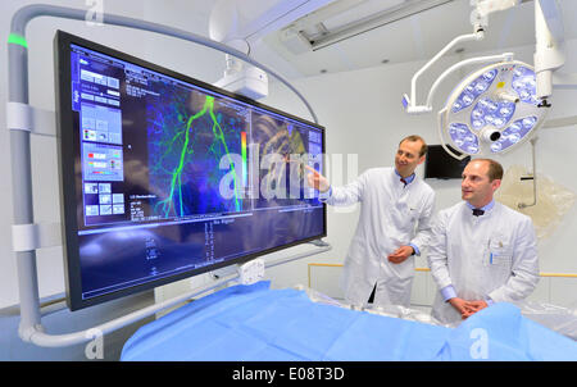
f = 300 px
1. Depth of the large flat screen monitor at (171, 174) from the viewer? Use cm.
Seen from the camera, the large flat screen monitor at (171, 174) lies at a depth of 105.5 centimeters.
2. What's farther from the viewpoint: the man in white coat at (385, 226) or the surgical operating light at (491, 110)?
Between the man in white coat at (385, 226) and the surgical operating light at (491, 110), the greater distance from the camera belongs to the man in white coat.
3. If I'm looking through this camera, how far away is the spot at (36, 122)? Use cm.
In this image, the depth of the spot at (36, 122) is roughly 82.0 centimeters.
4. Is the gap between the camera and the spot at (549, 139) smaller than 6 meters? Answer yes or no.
yes
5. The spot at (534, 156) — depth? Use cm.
The spot at (534, 156) sits 294.4 centimeters from the camera.
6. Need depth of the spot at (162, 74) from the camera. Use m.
Seen from the camera, the spot at (162, 74) lies at a depth of 1.046 meters.
